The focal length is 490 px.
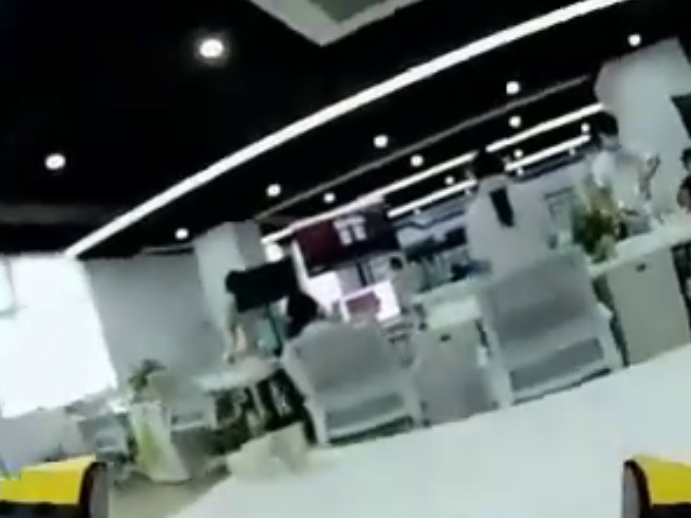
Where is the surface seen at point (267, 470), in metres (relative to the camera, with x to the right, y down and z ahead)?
(-0.189, 0.507, 1.099)

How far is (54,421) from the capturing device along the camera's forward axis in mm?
4076

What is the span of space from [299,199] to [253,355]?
1.544 metres

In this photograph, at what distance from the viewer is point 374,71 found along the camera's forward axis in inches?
143.94

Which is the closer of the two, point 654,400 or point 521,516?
point 521,516

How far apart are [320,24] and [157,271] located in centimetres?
354.6

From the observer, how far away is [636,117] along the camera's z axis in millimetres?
4439

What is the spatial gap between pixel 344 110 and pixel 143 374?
2723mm

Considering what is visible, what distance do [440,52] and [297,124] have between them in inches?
50.63

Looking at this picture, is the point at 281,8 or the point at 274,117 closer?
the point at 281,8

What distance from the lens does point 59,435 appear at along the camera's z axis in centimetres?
402.0

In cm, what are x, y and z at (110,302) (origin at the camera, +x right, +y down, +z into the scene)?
(-258.3, 49.3, 500.4)

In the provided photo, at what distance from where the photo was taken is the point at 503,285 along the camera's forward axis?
5.971ft

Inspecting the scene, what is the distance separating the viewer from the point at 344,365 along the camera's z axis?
2.265 m

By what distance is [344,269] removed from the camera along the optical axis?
10.278 ft

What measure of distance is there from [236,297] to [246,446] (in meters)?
3.046

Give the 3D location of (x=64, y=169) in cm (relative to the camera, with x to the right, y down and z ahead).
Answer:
(-231.7, -71.2, 354.4)

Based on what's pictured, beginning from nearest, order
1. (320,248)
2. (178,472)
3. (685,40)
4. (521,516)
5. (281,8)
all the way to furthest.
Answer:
1. (521,516)
2. (281,8)
3. (320,248)
4. (178,472)
5. (685,40)

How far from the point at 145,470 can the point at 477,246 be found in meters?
3.294

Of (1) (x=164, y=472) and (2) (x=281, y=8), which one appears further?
(1) (x=164, y=472)

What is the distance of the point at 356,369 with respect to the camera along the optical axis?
2.269 metres

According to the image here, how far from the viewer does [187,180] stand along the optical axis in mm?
4322

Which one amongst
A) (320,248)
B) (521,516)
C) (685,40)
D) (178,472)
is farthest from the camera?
(685,40)
